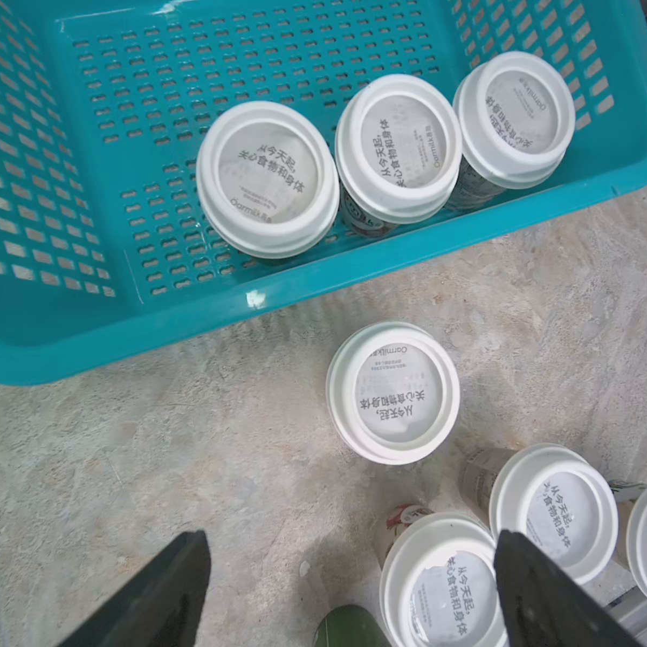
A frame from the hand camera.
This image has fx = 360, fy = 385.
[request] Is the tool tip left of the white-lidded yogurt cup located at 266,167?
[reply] No.
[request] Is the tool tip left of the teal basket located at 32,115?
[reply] No.
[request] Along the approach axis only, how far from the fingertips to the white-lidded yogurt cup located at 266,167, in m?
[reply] The axial distance from the jaws to the white-lidded yogurt cup located at 266,167 is 0.138 m.
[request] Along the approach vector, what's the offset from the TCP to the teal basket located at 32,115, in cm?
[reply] Projected onto the approach axis, the distance from the fingertips to the teal basket located at 32,115 comes to 16.4 cm.
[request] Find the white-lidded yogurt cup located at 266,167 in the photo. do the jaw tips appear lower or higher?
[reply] In the photo, the jaw tips appear lower than the white-lidded yogurt cup located at 266,167.
